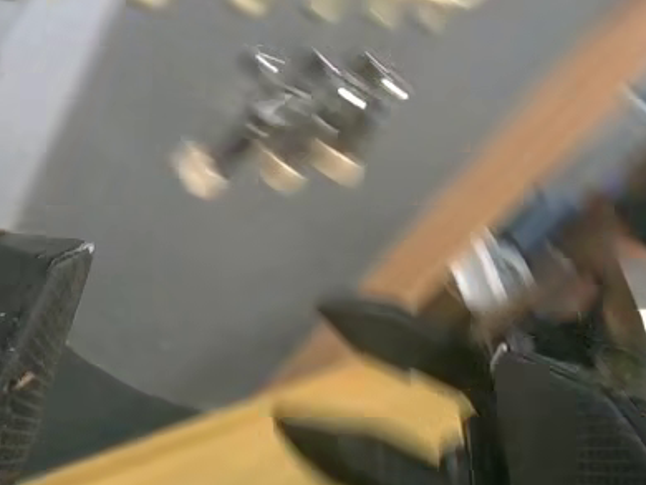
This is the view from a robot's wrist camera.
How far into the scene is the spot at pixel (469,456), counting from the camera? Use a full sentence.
In camera coordinates, the spot at pixel (469,456) has a depth of 8.1in.
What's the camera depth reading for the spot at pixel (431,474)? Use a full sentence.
The distance from the camera to the spot at pixel (431,474) comes out to 7.6in.
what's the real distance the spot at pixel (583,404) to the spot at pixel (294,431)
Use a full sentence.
The segment joining the spot at pixel (583,404) and the spot at pixel (294,431) has a length of 5.1in.
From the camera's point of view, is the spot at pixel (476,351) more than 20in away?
nope
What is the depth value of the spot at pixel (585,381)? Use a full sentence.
The spot at pixel (585,381) has a depth from the camera of 3.7in.
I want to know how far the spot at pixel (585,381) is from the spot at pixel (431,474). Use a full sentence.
The spot at pixel (585,381) and the spot at pixel (431,474) sit about 4.3in from each other.
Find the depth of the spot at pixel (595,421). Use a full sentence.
The distance from the camera to the spot at pixel (595,421) is 3.4in.
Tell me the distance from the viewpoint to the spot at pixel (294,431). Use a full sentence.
The z-distance from the camera to the spot at pixel (294,431) is 8.1in.
